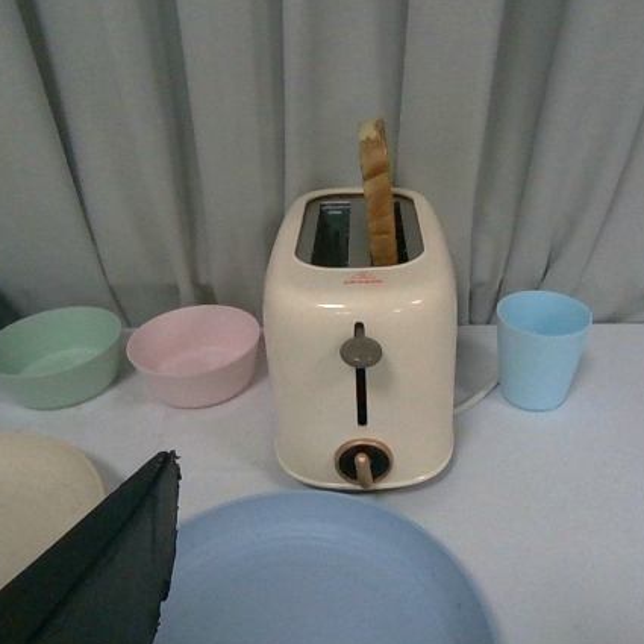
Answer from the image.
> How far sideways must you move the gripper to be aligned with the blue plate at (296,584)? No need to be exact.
0.04 meters left
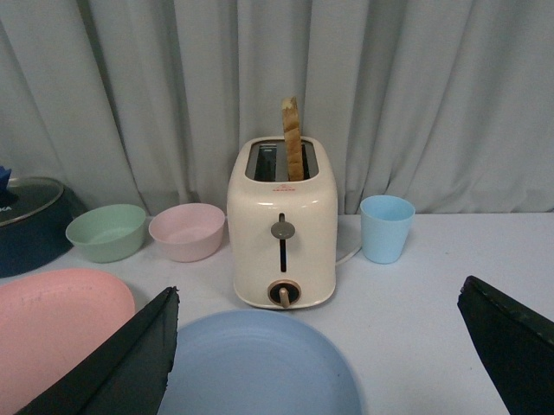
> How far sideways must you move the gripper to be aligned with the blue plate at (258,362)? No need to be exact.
0.03 meters left
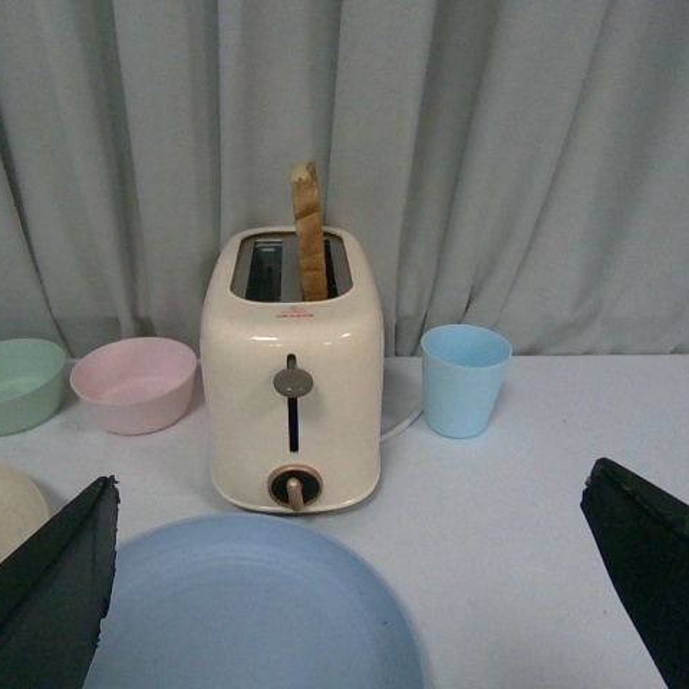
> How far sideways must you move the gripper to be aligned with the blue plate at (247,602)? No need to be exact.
0.03 meters left
